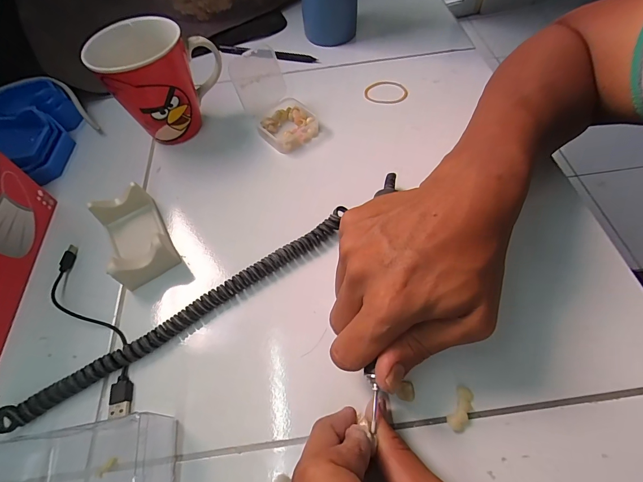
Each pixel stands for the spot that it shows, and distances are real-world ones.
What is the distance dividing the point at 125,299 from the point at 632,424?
36.7 centimetres

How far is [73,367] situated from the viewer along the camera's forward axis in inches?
9.83

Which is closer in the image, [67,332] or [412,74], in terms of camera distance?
[67,332]

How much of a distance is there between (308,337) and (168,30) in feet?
1.008

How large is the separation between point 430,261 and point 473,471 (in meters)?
0.132

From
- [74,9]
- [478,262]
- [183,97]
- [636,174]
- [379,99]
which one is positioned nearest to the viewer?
[478,262]

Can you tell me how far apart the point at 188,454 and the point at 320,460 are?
0.380ft

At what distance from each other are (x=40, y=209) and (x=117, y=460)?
0.236 meters

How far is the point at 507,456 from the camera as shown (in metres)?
0.205

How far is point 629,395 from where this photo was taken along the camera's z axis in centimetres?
21.9

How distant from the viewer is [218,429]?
0.224 m

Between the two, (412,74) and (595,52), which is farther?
(412,74)

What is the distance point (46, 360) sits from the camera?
254 millimetres

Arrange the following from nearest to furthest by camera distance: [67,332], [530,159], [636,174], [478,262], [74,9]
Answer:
[478,262]
[530,159]
[67,332]
[74,9]
[636,174]

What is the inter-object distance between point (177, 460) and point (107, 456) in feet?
0.158

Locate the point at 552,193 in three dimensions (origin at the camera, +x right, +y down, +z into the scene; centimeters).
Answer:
(20.8, -4.3, 30.4)

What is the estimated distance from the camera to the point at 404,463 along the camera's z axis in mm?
176

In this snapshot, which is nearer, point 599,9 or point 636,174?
point 599,9

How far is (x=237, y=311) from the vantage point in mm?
263

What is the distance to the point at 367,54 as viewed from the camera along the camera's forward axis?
1.421 feet

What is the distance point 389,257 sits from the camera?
19.2 cm

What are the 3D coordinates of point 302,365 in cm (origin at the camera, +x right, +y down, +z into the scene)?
(-1.4, 8.9, 24.1)

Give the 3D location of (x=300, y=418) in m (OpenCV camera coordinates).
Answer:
(-0.014, 0.119, 0.224)
